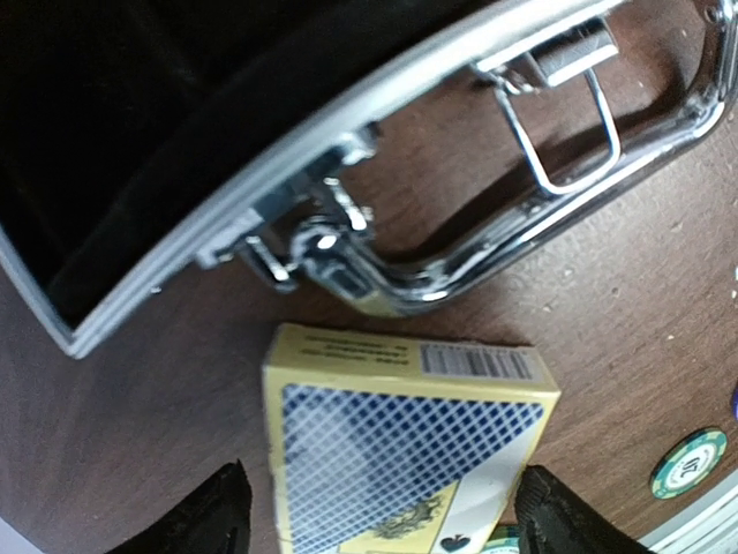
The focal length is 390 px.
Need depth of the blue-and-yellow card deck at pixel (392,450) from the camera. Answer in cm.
8.3 centimetres
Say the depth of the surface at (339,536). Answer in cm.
9.8 centimetres
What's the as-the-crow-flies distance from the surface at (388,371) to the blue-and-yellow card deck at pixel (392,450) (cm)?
2.0 centimetres
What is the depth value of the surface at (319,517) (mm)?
94 millimetres
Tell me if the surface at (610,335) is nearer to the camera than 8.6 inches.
yes
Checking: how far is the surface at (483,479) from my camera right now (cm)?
8.8 centimetres
